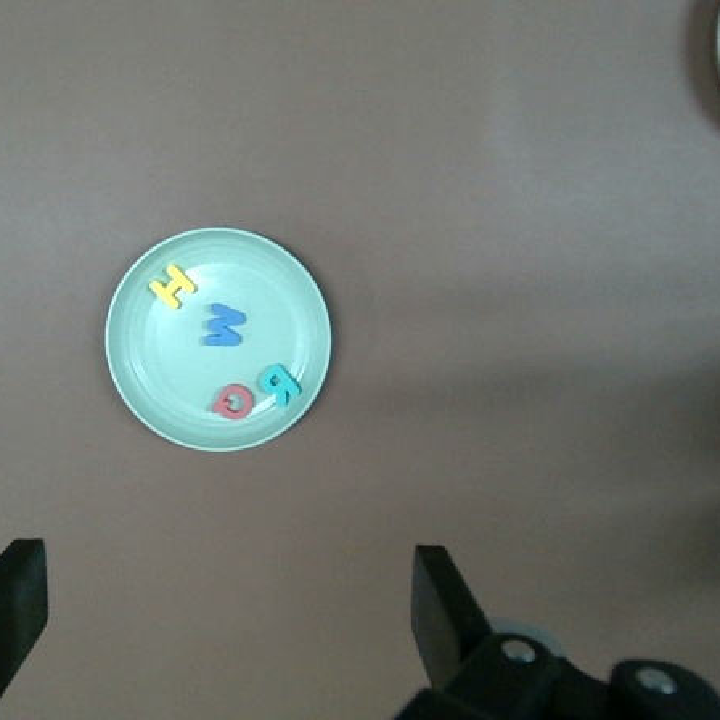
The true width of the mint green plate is 19.9 cm.
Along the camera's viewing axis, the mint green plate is 56.5 cm out.
